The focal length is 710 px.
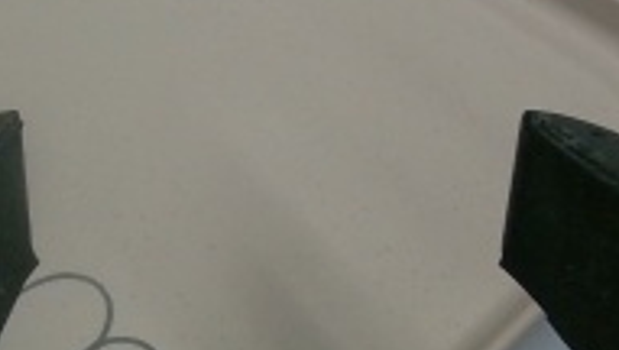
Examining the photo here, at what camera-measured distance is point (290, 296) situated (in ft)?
0.561

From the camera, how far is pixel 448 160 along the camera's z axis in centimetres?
19.2

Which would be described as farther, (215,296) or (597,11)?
(597,11)

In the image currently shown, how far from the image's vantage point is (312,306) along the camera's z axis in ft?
0.557

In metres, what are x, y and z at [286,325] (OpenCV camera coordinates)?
(-0.006, 0.035, 0.167)

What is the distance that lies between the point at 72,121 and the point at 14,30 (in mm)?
46

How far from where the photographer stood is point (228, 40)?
0.708 ft

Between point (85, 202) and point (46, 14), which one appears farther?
point (46, 14)

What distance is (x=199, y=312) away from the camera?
6.63 inches

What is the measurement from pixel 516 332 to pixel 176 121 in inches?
4.08

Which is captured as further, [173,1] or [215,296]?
[173,1]

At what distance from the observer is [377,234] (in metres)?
0.180

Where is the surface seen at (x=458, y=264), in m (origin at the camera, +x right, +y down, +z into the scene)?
(0.035, 0.021, 0.176)

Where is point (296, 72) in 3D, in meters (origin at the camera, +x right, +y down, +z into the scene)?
(-0.004, -0.030, 0.208)

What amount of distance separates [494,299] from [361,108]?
63mm

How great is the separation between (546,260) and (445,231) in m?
0.081

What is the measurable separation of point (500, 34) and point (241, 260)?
0.344 feet

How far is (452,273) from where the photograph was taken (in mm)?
175

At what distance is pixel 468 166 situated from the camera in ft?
0.625

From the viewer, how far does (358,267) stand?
0.175 metres

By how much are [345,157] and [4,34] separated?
0.119m
